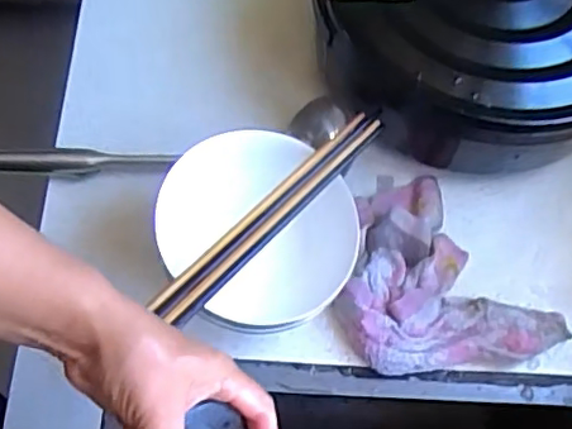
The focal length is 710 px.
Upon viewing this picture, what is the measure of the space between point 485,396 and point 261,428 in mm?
225

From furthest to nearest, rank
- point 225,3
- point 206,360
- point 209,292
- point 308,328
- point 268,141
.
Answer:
point 225,3
point 308,328
point 268,141
point 209,292
point 206,360

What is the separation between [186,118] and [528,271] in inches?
12.79

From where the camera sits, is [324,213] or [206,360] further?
[324,213]

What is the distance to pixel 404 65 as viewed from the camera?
0.554 meters

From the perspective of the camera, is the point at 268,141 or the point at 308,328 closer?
the point at 268,141

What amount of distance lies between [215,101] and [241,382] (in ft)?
1.027

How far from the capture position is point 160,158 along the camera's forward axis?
611 millimetres

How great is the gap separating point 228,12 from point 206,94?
0.109 metres

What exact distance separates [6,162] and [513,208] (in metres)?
0.438

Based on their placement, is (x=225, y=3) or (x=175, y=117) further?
(x=225, y=3)

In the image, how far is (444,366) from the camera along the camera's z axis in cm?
56.1

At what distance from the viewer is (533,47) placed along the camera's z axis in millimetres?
551

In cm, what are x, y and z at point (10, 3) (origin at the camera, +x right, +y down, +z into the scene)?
(-61.9, -47.5, 156.7)

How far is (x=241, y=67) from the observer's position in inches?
26.85

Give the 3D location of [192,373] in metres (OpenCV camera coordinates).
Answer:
(-0.051, 0.088, 0.389)

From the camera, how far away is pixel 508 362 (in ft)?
1.857

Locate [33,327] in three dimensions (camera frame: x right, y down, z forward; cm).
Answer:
(-13.6, 6.1, 37.8)

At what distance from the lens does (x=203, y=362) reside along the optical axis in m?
0.392

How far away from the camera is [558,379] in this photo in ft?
1.877

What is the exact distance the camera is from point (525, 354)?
1.829ft

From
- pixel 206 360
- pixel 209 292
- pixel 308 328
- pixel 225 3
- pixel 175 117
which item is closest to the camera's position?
pixel 206 360

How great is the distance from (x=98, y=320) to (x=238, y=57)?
38.2 centimetres
